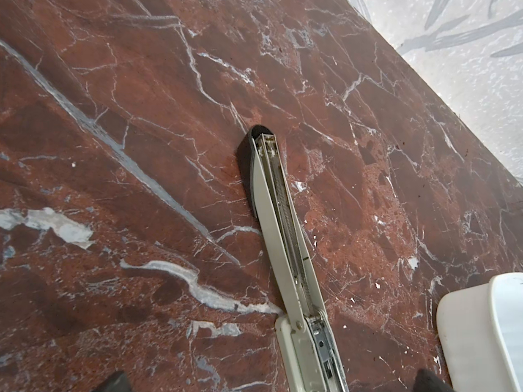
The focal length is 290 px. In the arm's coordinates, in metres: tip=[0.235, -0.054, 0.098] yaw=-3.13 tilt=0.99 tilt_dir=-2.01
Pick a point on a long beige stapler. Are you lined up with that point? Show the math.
Long beige stapler: at (288, 244)
Going straight down, the gripper lands at: (180, 372)
Error right in the image ≈ 0.063 m
Error up in the image ≈ 0.077 m
Image right, in the arm's axes = (cos(yaw), sin(yaw)) = (cos(-3.13), sin(-3.13)) = (-1.000, -0.012)
Image up, in the arm's axes = (-sin(yaw), cos(yaw)) = (0.012, -1.000)
Move = error right * image right + error up * image up = 0.063 * (-1.000, -0.012) + 0.077 * (0.012, -1.000) = (-0.062, -0.078) m
Goal = tip + move = (0.235, -0.054) + (-0.062, -0.078) = (0.173, -0.132) m
Length of the move = sqrt((-0.062)^2 + (-0.078)^2) = 0.100 m
Lined up (within 0.02 m)? 0.100 >= 0.02, so no
